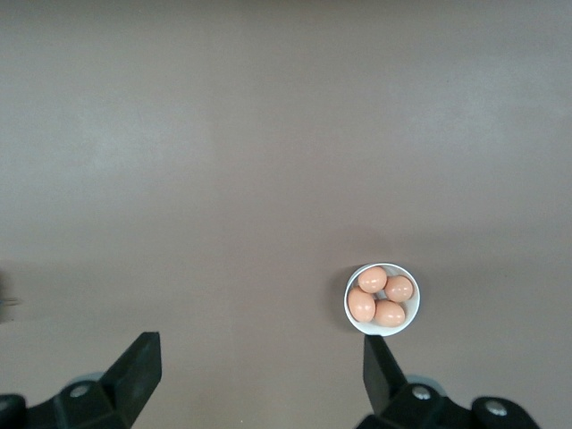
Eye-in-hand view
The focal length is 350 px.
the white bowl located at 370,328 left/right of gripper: right
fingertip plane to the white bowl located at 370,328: 364 millimeters
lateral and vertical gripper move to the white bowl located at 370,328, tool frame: right 144 millimeters; down 162 millimeters
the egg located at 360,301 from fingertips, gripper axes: right 126 millimeters; down 115 millimeters; forward 357 millimeters
